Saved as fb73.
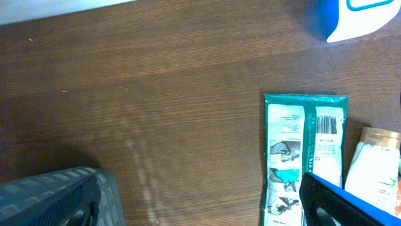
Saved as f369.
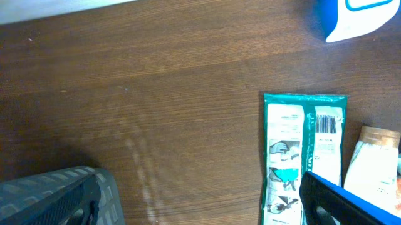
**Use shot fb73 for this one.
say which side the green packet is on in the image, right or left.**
right

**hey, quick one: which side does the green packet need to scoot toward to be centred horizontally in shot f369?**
left

